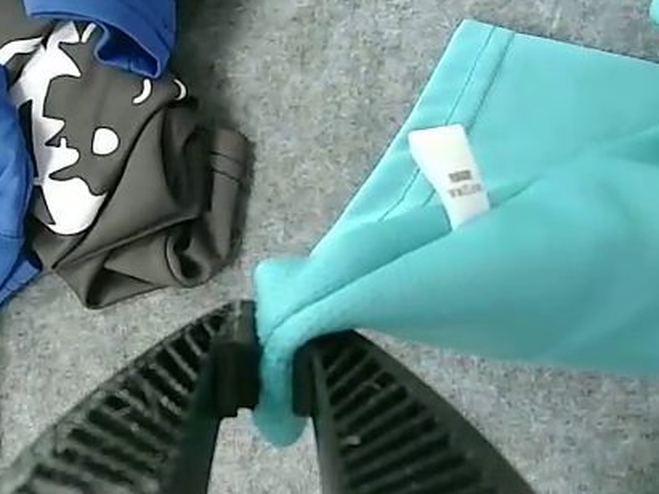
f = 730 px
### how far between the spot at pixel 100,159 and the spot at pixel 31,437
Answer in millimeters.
~128 millimeters

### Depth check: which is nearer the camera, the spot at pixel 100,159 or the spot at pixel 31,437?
The spot at pixel 100,159

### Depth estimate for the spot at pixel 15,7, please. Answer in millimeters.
~265 millimeters

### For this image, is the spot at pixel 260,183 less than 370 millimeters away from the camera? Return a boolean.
True

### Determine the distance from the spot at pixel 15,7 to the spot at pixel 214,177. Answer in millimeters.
~99 millimeters

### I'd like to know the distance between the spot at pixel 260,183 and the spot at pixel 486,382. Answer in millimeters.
~111 millimeters

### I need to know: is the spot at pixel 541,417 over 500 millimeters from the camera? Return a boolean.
False

